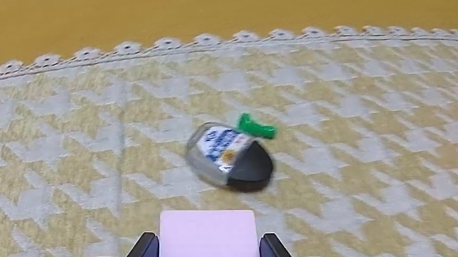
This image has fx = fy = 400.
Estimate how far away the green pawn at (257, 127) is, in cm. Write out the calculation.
Physical size ≈ 2.8 cm
Opposite edges: (237, 119), (276, 134)
Apparent size = sqrt((276 - 237)^2 + (134 - 119)^2) = 42 px
Distance from the camera = focal length * physical size / apparent size = 400 * 2.8 / 42 = 26.7 cm
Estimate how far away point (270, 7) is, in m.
0.39
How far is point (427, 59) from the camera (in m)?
0.35
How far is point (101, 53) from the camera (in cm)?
31.8
